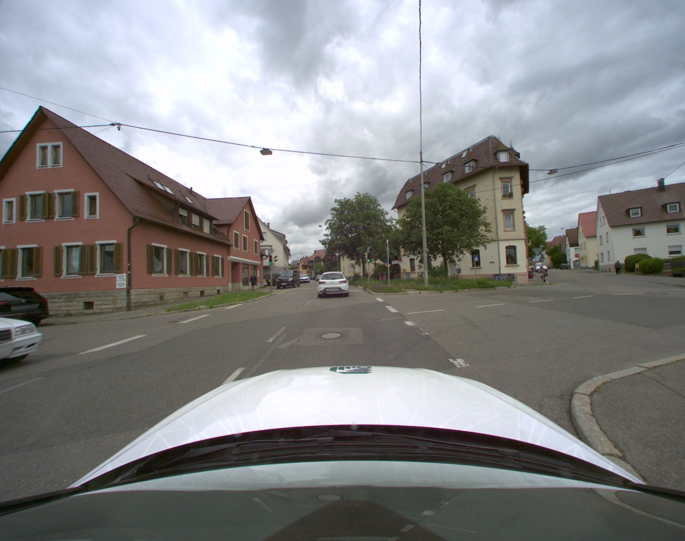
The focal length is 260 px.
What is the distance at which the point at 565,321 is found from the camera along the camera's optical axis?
6.58m

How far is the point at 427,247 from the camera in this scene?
19281 millimetres

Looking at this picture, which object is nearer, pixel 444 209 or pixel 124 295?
pixel 124 295

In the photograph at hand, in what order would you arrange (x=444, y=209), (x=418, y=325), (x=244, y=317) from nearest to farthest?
(x=418, y=325) → (x=244, y=317) → (x=444, y=209)

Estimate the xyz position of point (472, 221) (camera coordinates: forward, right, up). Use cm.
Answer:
(1880, 920, 342)

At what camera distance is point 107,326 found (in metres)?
8.69

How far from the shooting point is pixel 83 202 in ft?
42.7

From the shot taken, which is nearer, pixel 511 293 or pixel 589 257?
pixel 511 293

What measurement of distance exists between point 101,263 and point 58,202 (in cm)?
399

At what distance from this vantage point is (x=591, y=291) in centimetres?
1356

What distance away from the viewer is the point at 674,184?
120 feet

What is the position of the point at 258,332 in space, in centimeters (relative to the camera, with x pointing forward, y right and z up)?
(655, -228, -160)

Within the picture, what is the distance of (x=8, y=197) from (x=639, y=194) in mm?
66544

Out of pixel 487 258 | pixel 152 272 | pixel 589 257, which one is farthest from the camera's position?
pixel 589 257

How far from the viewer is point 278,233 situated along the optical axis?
45.2 meters

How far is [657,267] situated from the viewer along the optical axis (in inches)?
1068

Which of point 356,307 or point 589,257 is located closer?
point 356,307

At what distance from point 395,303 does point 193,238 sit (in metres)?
14.8

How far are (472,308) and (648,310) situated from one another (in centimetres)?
493

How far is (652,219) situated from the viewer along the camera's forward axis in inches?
1367

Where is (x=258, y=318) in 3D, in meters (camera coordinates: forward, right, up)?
(8.43, -2.93, -1.60)

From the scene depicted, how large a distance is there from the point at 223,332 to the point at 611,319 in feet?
33.3

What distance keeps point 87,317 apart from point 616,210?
59.4m
